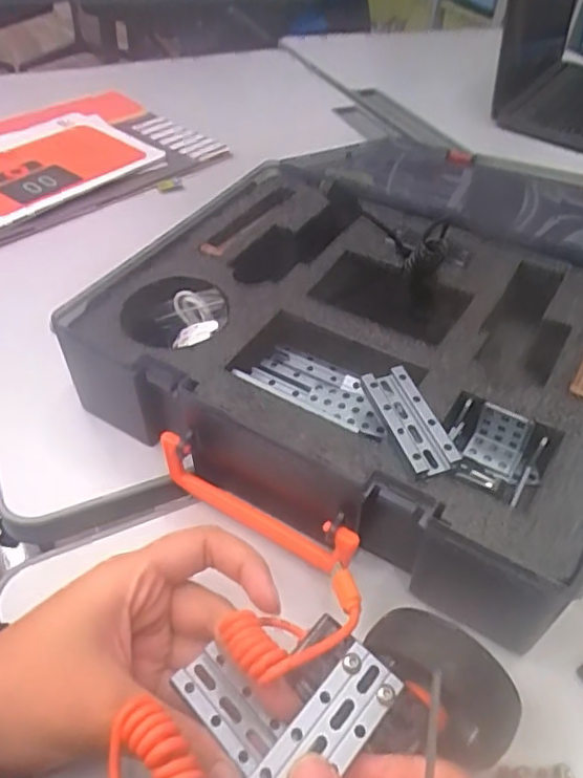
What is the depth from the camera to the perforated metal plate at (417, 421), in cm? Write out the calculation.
Edge pixels: (370, 374), (436, 475)
True size across the line of sight ≈ 5.9 cm
Size in the image = √((436 − 370)² + (475 − 374)²) = 121 px
Focal length ≈ 620 px
Distance = focal length × true size ÷ size in the image = 620 × 5.9 ÷ 121 = 30.2 cm
